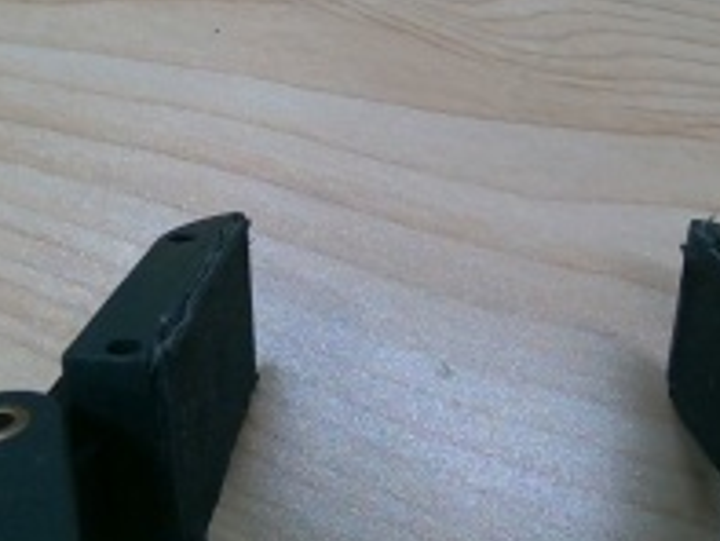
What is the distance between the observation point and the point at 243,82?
14.2 cm

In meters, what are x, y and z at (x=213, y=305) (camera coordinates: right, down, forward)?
(-0.015, 0.004, 0.082)

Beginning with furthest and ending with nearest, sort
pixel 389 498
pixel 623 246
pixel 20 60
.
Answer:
1. pixel 20 60
2. pixel 623 246
3. pixel 389 498

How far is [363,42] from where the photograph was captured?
0.487ft

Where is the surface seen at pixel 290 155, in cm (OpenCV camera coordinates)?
(-1.1, -1.9, 13.2)

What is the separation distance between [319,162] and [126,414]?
0.07 m

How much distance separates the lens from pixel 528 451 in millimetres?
102

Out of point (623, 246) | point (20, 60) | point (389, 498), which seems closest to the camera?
point (389, 498)

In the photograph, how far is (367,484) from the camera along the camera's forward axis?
3.93 inches

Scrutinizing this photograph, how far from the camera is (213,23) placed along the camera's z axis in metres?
0.15

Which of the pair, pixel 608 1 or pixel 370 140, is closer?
pixel 370 140

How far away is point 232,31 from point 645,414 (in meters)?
0.10

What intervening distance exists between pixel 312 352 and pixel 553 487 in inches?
1.44

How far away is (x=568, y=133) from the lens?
0.13 metres

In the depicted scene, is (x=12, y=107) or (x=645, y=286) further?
(x=12, y=107)

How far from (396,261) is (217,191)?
3.1cm

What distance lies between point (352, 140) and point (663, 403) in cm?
6.4

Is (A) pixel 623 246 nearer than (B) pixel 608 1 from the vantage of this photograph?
Yes

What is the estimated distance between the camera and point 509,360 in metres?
0.11

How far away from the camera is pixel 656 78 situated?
141mm

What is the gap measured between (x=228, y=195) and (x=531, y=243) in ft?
0.16

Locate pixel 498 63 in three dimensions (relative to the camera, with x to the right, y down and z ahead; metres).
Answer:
(0.026, -0.038, 0.144)

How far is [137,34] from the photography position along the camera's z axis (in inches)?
5.93
